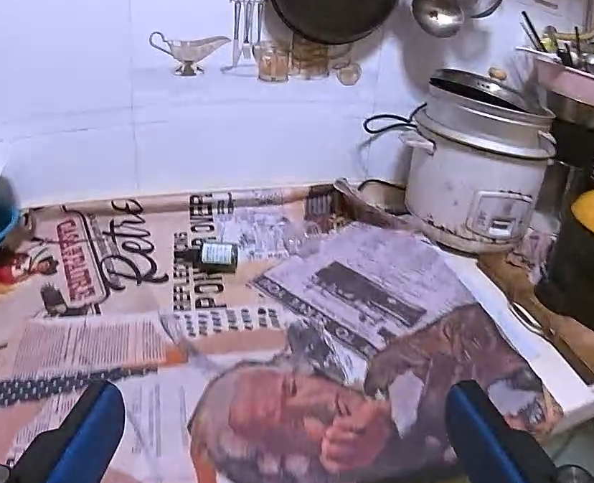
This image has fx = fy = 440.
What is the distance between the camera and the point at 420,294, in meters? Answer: About 0.605 meters.
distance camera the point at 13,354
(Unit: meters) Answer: About 0.436 meters.
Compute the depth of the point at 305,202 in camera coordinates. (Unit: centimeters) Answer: About 81.6 centimeters.
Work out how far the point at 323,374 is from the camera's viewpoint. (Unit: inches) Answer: About 18.2 inches.
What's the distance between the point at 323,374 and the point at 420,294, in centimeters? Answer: About 21.5 centimeters.
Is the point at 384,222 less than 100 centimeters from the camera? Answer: Yes.
